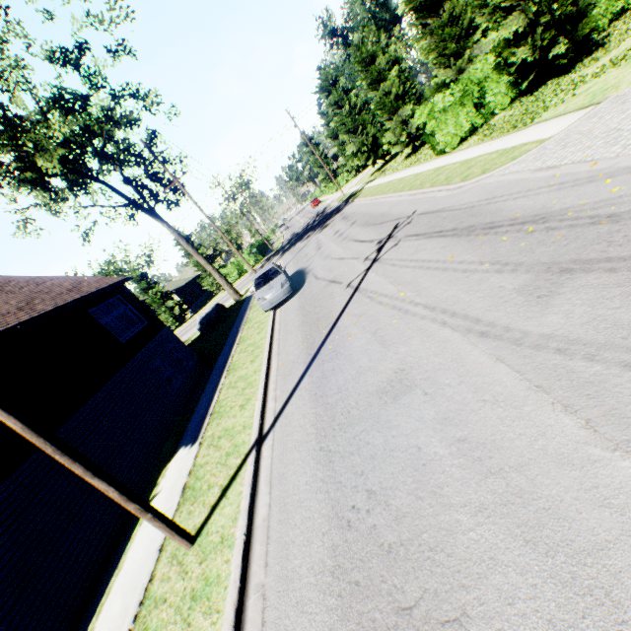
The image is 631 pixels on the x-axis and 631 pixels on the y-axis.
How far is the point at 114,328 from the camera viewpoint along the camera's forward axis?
18.6m

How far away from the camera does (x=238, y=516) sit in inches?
199

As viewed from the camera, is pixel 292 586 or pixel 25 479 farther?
pixel 25 479

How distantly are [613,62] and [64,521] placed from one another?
22.9 meters

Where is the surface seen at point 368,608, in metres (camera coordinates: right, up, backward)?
(0.50, -2.77, -2.98)

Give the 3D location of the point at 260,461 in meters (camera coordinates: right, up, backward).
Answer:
(-1.05, -2.81, -6.06)

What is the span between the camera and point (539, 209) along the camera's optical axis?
21.6ft

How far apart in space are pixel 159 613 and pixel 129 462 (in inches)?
322

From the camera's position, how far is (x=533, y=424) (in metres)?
3.31

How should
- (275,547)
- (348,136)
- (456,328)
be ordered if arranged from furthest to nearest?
(348,136) > (456,328) > (275,547)

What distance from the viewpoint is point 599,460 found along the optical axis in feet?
8.91

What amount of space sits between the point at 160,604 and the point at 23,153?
86.0 feet

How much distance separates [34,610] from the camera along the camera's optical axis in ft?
23.2

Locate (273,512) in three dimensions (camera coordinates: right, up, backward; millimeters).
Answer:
(-636, -2983, -4785)

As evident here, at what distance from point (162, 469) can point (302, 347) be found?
5303 mm

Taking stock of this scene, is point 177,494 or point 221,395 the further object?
point 221,395

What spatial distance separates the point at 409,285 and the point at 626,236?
3.94 meters

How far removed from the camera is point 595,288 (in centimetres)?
413

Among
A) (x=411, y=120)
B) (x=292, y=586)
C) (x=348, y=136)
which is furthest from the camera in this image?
(x=348, y=136)

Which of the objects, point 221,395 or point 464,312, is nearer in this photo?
point 464,312

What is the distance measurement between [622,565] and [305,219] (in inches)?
2251

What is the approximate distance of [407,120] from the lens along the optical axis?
26250mm

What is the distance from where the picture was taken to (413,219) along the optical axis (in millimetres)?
12156
